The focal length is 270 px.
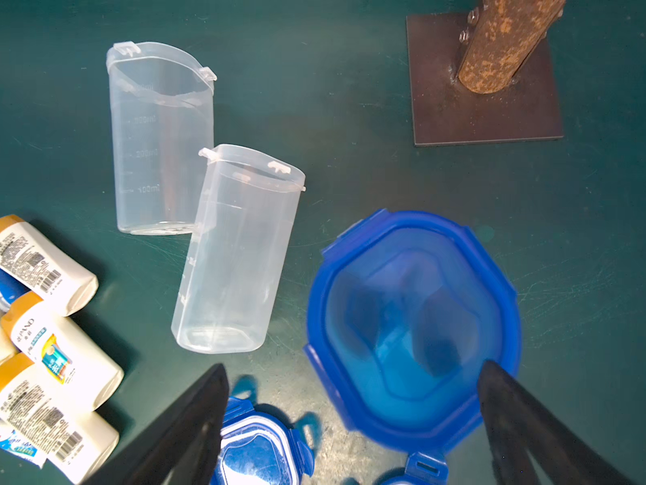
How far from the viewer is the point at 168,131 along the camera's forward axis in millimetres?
234

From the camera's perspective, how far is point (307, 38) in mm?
299

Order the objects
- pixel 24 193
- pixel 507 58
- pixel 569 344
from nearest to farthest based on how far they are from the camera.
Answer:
pixel 507 58 → pixel 569 344 → pixel 24 193

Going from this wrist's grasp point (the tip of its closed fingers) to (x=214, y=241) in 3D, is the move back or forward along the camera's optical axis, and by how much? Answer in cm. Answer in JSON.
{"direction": "forward", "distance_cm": 11.7}

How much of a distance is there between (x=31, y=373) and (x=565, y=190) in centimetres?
51.2

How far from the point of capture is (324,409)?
0.252 meters

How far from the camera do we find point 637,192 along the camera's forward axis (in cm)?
23.2

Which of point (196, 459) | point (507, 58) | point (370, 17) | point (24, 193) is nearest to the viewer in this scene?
point (196, 459)

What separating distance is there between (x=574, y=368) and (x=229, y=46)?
46.2 centimetres

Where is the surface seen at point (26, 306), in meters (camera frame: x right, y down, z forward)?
(-0.267, 0.053, 0.278)

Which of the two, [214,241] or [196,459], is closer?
[196,459]

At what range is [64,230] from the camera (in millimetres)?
309

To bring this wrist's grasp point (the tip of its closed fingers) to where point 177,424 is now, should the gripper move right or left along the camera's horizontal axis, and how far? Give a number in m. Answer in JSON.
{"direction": "left", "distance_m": 0.046}

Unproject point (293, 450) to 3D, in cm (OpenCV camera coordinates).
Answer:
(-2.4, 16.5, 24.6)

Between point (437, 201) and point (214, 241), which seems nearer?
point (214, 241)

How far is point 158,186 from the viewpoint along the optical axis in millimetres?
230

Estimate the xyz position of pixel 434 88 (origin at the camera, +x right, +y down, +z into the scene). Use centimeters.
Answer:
(11.8, -15.1, 26.9)

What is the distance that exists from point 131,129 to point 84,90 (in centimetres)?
17.2

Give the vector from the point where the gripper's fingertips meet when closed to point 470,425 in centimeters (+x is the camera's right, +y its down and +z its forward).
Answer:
(4.4, 1.7, 0.0)

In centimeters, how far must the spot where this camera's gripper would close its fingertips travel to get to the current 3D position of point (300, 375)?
17.6

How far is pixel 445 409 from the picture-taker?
10.3 centimetres

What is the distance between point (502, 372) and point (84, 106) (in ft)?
1.464

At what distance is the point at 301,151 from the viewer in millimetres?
284

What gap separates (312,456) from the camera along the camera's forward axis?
0.247m

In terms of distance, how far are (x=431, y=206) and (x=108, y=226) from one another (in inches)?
13.07

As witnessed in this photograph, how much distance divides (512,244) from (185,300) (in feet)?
0.937

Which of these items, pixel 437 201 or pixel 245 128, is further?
pixel 245 128
